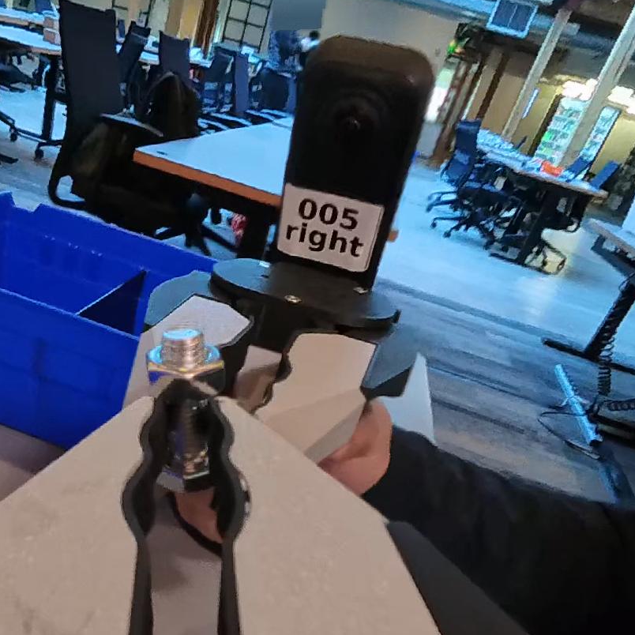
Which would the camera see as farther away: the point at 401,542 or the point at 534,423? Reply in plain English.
The point at 534,423 is further away.

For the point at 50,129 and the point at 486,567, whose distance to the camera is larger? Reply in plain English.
Looks like the point at 50,129.

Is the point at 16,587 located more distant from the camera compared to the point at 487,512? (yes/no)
no

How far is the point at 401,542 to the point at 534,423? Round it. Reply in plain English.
That's roughly 3.06 m.

